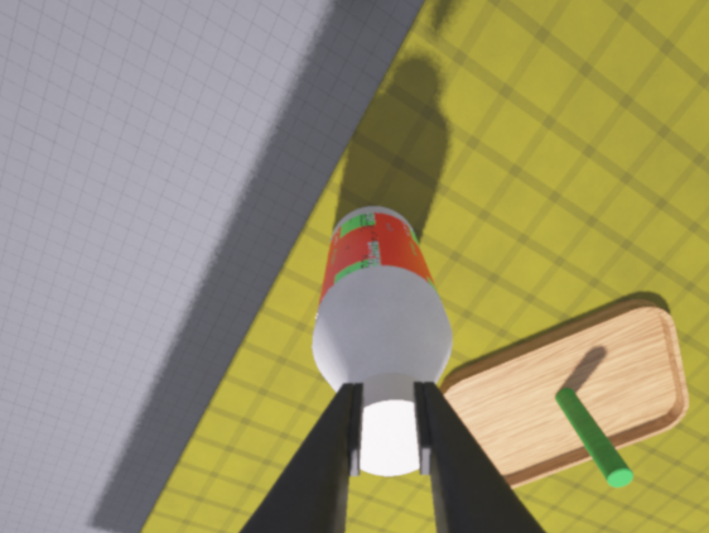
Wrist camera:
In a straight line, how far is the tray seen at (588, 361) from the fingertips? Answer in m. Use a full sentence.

The Euclidean distance from the gripper fingertips to the tray seen at (588, 361) is 0.265 m.

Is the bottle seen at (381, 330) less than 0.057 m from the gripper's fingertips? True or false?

true

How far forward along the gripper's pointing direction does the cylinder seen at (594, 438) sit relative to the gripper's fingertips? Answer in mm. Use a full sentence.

Measured along the approach axis, the fingertips are short of the cylinder seen at (594, 438) by 130 mm.

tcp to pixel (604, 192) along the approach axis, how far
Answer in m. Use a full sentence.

The forward distance from the fingertips along the tool axis to pixel (604, 192) is 0.177 m.

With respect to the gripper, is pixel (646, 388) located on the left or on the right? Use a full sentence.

Compared with the jaws, pixel (646, 388) is off to the right.

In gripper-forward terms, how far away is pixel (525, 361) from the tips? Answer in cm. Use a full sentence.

Depth-wise, along the approach, pixel (525, 361) lies in front of the fingers by 17.9 cm.

